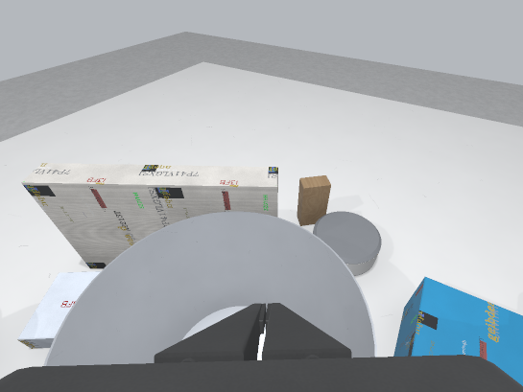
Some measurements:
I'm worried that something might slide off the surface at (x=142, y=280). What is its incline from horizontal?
71°.
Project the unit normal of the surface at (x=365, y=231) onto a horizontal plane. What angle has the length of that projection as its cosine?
90°.
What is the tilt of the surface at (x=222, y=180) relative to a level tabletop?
2°.
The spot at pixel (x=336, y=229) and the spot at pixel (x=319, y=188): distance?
6 cm.
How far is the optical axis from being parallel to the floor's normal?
48°.
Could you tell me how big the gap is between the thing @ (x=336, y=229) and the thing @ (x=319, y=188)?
1 cm.
